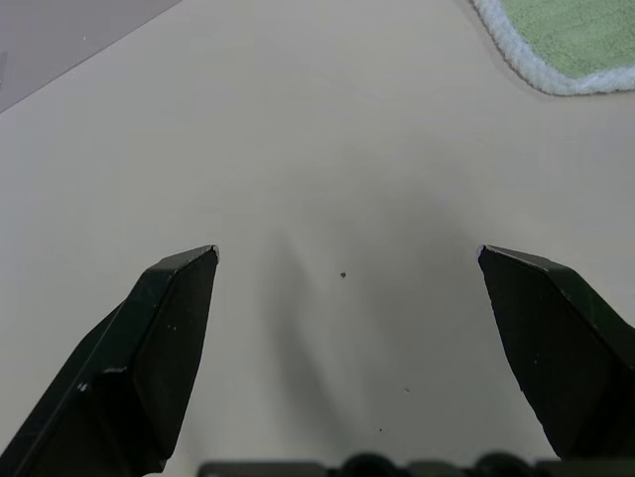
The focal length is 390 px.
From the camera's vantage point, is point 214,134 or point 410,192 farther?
point 214,134

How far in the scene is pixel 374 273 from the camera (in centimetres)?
16.2

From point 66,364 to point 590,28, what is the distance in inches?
9.26

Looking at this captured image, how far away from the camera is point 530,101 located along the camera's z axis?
0.572ft

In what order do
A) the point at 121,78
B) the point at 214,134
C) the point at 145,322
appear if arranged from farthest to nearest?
the point at 121,78
the point at 214,134
the point at 145,322

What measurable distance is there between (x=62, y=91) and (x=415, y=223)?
0.299 metres

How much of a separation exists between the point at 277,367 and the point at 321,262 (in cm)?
4.7

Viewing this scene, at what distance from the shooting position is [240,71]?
0.243 meters

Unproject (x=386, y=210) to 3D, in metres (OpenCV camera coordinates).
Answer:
(0.030, -0.013, 0.171)

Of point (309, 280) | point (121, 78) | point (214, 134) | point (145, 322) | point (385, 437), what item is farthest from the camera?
point (121, 78)

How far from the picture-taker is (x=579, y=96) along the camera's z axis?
0.553ft

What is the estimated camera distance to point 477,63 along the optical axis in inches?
7.54

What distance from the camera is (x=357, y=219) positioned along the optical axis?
17.4cm

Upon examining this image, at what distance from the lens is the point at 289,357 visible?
158mm

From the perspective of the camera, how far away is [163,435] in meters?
0.067

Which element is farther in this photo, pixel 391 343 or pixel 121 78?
pixel 121 78

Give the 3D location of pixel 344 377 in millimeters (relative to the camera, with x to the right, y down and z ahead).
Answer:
(11, 51, 149)

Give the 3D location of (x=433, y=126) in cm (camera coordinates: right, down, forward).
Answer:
(5.4, -5.3, 18.3)

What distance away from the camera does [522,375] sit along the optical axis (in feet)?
0.269

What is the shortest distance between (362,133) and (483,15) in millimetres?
92

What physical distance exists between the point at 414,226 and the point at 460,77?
0.084 meters

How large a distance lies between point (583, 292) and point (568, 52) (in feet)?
0.523
